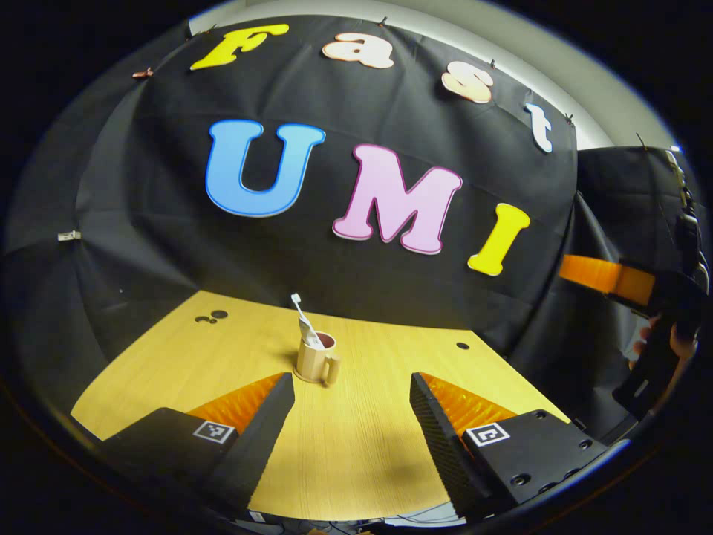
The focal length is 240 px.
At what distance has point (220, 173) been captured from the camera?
0.539 m

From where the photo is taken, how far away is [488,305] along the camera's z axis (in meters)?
0.860

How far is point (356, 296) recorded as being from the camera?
77.7 cm

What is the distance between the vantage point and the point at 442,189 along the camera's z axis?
670 millimetres

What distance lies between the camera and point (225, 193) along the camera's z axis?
0.566 metres

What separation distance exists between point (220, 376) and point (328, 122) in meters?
0.772

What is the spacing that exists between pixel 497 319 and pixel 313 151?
1017 millimetres

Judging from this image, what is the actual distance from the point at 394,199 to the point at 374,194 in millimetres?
62

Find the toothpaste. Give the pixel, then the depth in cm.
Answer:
(309,332), 44.6 cm

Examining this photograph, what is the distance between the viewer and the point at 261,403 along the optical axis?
9.9 cm

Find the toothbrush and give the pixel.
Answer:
[297, 301]

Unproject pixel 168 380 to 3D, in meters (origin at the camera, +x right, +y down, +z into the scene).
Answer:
(-0.379, 0.253, 0.311)

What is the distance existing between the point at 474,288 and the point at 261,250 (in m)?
0.761

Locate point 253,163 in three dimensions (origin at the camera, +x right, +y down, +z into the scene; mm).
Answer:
(-282, -326, 554)

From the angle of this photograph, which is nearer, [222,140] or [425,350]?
[222,140]

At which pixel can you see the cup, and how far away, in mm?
(317, 360), 455 mm

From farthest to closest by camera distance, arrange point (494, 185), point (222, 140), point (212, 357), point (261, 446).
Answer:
point (494, 185) → point (222, 140) → point (212, 357) → point (261, 446)

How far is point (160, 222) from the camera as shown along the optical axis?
538mm

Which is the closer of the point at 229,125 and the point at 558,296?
the point at 229,125

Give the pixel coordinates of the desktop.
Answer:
[356,461]

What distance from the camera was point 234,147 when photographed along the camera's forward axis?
520 mm
